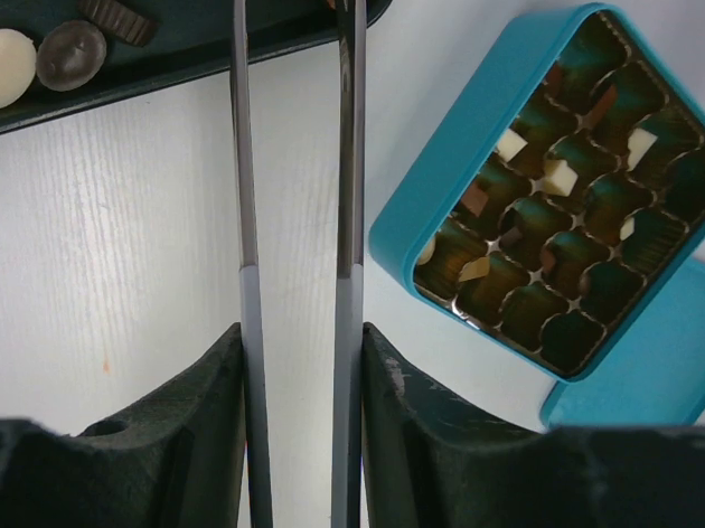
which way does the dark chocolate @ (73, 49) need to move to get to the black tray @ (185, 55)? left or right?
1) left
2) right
2
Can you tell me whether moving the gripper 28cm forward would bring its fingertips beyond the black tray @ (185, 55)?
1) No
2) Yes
2
